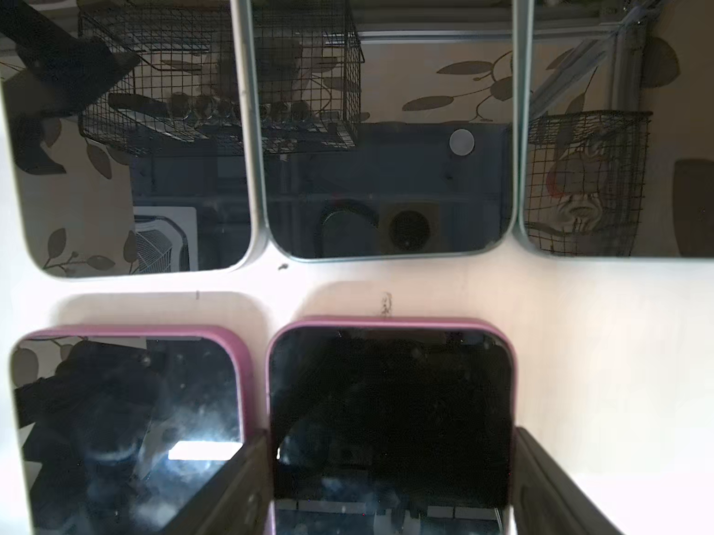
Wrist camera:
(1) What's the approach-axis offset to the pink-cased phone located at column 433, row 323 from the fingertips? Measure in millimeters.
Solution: Approx. 9 millimetres.
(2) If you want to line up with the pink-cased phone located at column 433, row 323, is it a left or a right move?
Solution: Right!
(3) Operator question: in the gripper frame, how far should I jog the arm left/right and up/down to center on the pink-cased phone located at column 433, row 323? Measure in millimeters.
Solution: 13 millimetres to the right, 35 millimetres up.
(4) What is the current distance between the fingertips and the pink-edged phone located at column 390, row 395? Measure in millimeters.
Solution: approx 18 millimetres
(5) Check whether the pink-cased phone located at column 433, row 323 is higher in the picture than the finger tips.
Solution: Yes.
